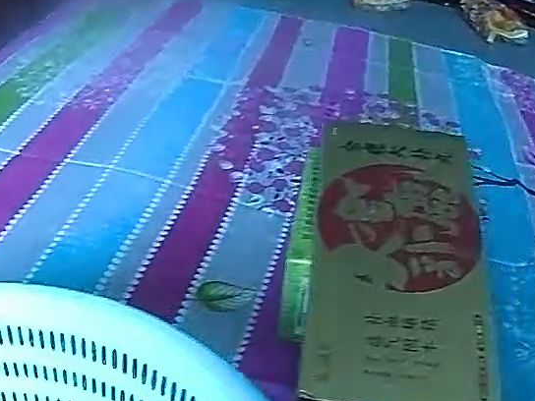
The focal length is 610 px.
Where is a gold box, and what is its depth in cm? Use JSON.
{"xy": [397, 279], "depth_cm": 37.2}
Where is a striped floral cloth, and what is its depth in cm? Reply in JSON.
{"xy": [102, 161], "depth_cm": 62.5}
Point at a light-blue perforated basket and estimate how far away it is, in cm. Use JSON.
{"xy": [220, 397], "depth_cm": 29.3}
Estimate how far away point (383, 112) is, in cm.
77.4
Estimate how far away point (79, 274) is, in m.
0.500
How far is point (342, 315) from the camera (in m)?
0.356
